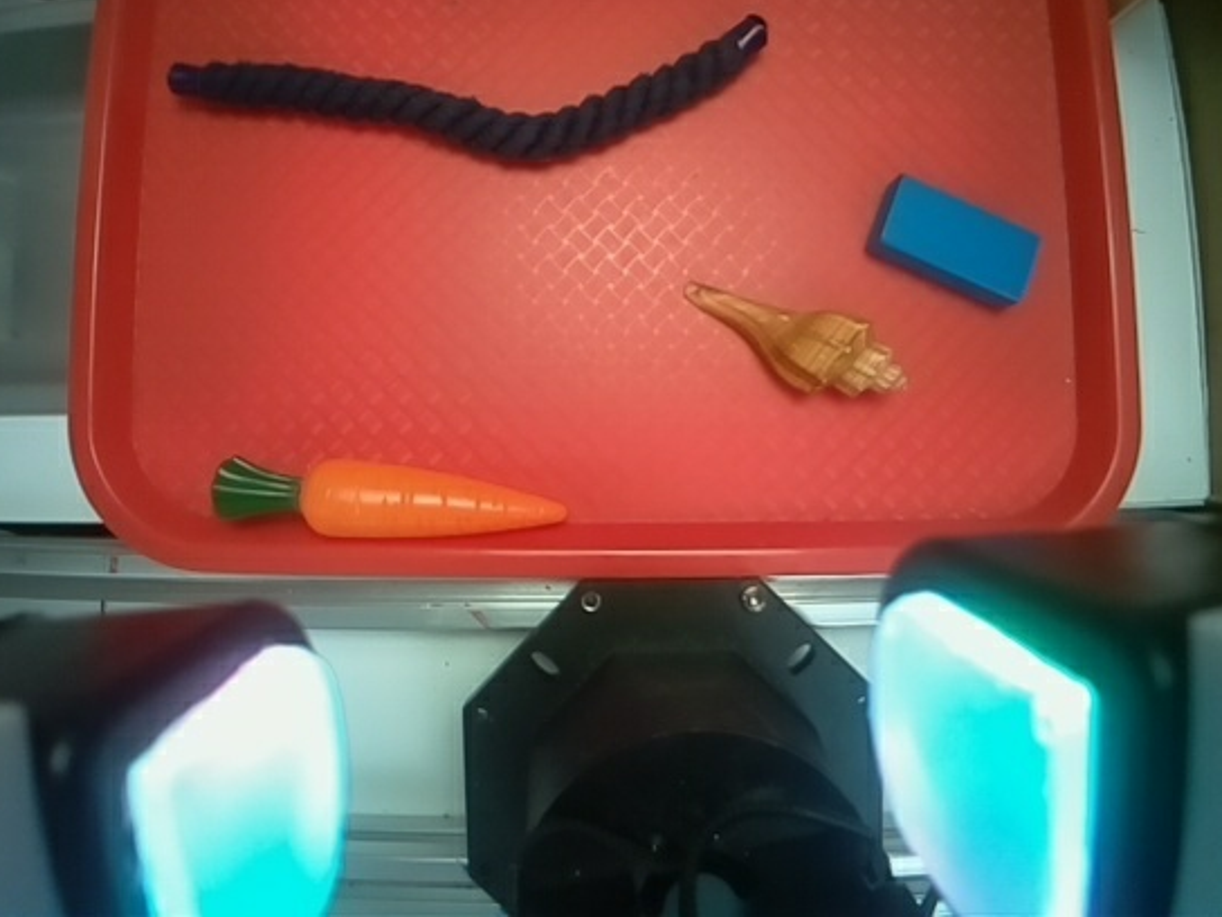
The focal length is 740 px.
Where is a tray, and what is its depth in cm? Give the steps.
Pixel: (138, 174)
Endpoints: (79, 207), (1124, 207)
Size in pixels = 1124 − 79 = 1045 px
Actual size ≈ 40.4 cm
Depth = focal length × actual size / size in pixels = 740 × 40.4 / 1045 = 28.6 cm
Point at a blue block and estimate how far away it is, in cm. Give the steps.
Pixel: (958, 241)
Endpoints: (882, 211), (1032, 277)
Size in pixels = √((1032 − 882)² + (277 − 211)²) = 164 px
Actual size ≈ 6.4 cm
Depth = focal length × actual size / size in pixels = 740 × 6.4 / 164 = 28.9 cm
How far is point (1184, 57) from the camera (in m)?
0.289
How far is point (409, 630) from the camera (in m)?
0.275
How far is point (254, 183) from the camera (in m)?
0.285
